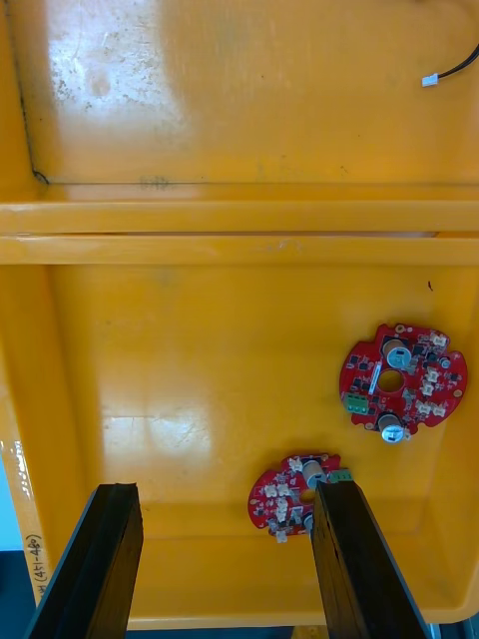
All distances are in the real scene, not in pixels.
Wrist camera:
Prompt: Can you estimate how far pixel [34, 297] is from pixel [345, 469]?
Response: 277 millimeters.

Prompt: how about pixel [211, 434], is it farther than 190 millimeters from the camera
(yes/no)
Response: Yes.

Prompt: farther from camera: pixel [34, 297] or pixel [288, 395]?
Response: Pixel [288, 395].

